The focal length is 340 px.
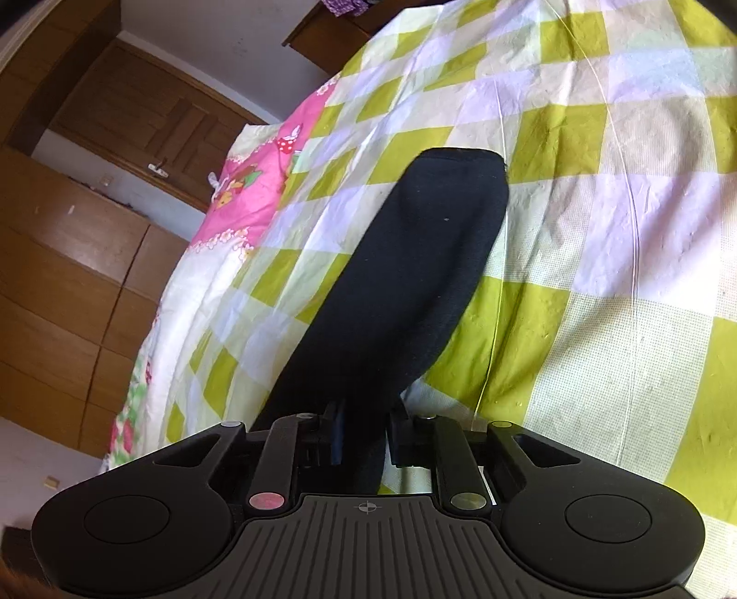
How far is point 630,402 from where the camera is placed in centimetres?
6.3

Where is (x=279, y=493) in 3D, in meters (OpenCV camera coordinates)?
(-0.017, 0.034, 0.058)

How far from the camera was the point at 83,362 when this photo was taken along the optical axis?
1.56m

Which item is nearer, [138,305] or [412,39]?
[412,39]

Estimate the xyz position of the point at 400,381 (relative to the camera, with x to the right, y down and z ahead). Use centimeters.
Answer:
(1.1, 2.2, 11.5)

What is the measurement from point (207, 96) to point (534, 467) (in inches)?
116.08

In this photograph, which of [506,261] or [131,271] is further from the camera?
[131,271]

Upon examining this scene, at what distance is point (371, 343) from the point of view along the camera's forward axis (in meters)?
0.13

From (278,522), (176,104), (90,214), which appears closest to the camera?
(278,522)

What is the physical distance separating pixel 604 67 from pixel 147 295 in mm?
2196

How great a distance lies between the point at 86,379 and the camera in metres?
1.59

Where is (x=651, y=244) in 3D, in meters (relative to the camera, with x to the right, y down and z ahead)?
(0.077, -0.020, 0.069)

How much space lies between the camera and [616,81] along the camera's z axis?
3.50 inches

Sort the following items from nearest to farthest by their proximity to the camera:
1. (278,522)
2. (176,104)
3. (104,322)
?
(278,522) < (104,322) < (176,104)

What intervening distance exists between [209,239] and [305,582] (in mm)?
448

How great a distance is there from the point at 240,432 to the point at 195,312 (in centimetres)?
36.1

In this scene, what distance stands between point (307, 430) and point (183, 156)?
2.71 metres

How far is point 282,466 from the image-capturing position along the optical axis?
0.07 meters

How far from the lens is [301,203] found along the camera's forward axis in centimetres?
26.5

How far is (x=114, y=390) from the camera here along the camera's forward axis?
171.0 centimetres

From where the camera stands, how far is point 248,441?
0.08 metres

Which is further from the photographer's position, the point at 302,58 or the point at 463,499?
the point at 302,58

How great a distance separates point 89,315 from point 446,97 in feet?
7.19
